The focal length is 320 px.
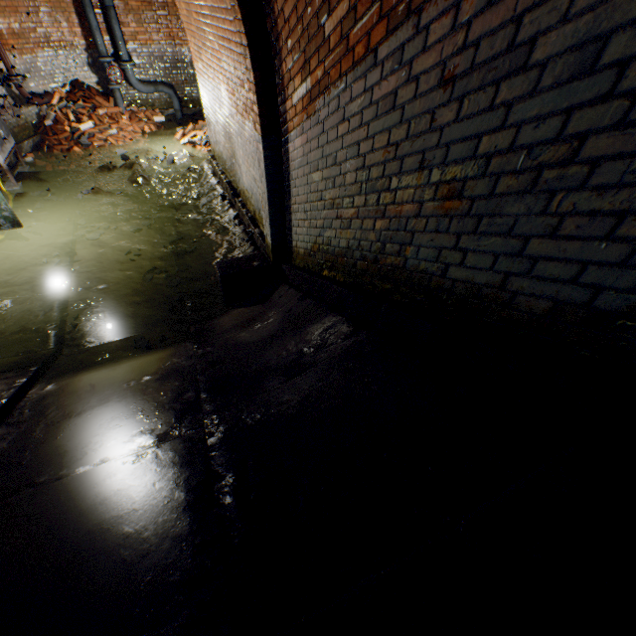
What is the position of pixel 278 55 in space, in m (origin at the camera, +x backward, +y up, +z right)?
(-2.77, 2.29, -0.34)

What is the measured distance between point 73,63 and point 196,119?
3.26 m

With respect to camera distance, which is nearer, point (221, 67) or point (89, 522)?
point (89, 522)

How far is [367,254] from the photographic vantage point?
2.46 meters

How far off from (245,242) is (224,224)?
942 millimetres

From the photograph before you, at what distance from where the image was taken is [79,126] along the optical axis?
838cm

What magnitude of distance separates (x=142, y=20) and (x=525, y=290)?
12873 millimetres

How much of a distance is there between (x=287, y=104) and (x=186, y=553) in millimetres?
3422

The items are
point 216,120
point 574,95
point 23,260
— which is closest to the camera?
point 574,95

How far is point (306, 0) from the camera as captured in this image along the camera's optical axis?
214 cm

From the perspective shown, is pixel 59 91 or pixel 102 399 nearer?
pixel 102 399

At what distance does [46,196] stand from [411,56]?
27.3 feet

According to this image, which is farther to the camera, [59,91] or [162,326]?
[59,91]

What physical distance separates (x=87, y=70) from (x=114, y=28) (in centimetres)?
140

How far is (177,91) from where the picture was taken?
34.7ft

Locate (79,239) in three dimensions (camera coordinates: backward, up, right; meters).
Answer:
(-6.17, 1.51, -4.64)

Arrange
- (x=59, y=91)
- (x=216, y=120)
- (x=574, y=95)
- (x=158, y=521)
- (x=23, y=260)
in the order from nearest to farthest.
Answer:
(x=574, y=95) → (x=158, y=521) → (x=23, y=260) → (x=216, y=120) → (x=59, y=91)

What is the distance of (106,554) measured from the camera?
4.90 feet

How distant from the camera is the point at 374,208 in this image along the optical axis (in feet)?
7.22

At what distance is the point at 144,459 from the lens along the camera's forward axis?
6.77 feet

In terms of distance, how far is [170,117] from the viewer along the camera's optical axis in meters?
10.1

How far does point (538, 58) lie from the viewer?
108 cm

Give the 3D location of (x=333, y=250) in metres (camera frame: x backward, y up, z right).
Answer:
(-3.00, 0.63, 0.15)
